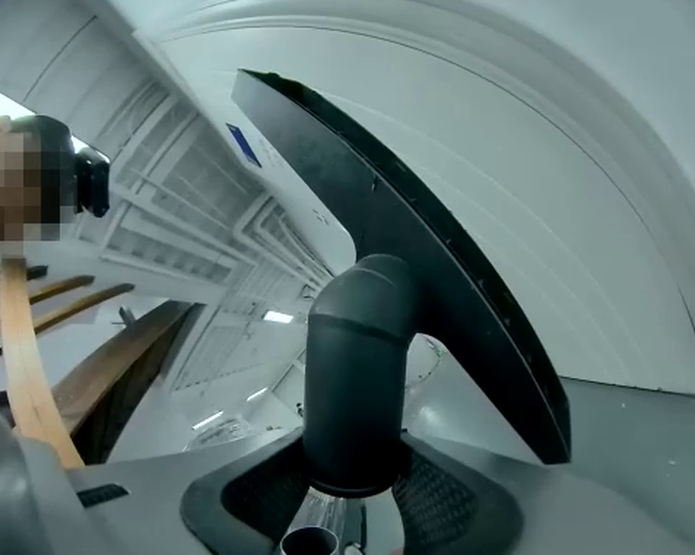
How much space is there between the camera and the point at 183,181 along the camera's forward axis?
4.869 ft

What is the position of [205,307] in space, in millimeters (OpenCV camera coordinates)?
(-1641, 295, 2287)

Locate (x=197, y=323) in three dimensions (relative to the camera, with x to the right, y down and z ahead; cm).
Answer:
(-177.1, 48.4, 228.8)

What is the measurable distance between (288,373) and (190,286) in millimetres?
5472

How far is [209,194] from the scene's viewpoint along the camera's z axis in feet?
5.83

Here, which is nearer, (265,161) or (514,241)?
(514,241)

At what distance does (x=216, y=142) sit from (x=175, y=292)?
53.81 inches

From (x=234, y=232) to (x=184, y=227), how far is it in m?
0.48

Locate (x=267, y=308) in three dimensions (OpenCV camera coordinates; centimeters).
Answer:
(-140.3, 52.6, 373.7)

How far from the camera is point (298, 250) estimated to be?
316.6 centimetres

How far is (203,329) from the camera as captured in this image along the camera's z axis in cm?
245.1

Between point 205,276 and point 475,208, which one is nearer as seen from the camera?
point 475,208

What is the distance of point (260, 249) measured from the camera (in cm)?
243.0

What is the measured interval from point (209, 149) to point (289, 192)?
3.122 feet

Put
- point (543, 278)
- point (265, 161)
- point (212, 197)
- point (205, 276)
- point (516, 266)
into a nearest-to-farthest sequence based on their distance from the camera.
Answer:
point (543, 278), point (516, 266), point (265, 161), point (212, 197), point (205, 276)

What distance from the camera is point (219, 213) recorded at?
6.346ft

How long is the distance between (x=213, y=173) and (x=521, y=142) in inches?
83.57

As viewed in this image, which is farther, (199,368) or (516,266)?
(199,368)

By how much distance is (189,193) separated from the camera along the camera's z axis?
1.59 meters

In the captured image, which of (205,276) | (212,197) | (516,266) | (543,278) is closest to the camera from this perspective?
(543,278)

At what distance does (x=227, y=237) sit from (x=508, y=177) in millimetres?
2333

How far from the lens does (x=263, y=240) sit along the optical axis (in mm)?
2422

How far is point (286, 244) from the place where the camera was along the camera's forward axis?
2852 millimetres
